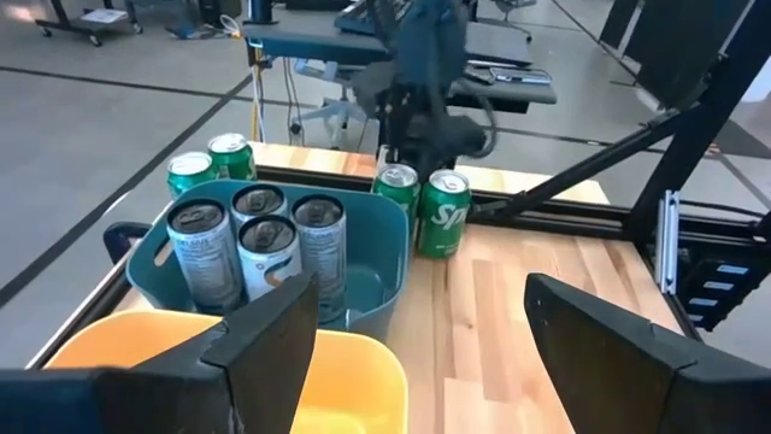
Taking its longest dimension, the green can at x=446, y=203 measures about 5 in.
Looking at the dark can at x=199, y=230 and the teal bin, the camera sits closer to the dark can.
